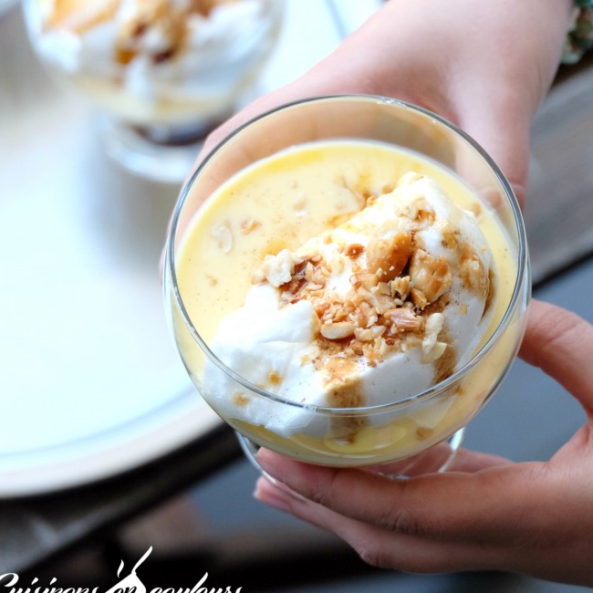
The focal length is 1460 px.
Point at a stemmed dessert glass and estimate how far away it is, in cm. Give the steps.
Pixel: (412, 410)
Edges: (331, 98), (390, 471)
Size in the image = sqrt((390 - 331)^2 + (471 - 98)^2) = 378 px
Physical size ≈ 10.0 cm
Distance = focal length * physical size / size in the image = 1460 * 10.0 / 378 = 38.6 cm
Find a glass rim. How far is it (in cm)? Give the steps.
Pixel: (374, 407)
Edges: (167, 259), (525, 262)
Size in the image = sqrt((525 - 167)^2 + (262 - 259)^2) = 358 px
Physical size ≈ 9.0 cm
Distance = focal length * physical size / size in the image = 1460 * 9.0 / 358 = 36.7 cm
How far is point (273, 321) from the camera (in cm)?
35.8
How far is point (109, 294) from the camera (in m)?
0.507
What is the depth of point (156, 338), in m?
0.500
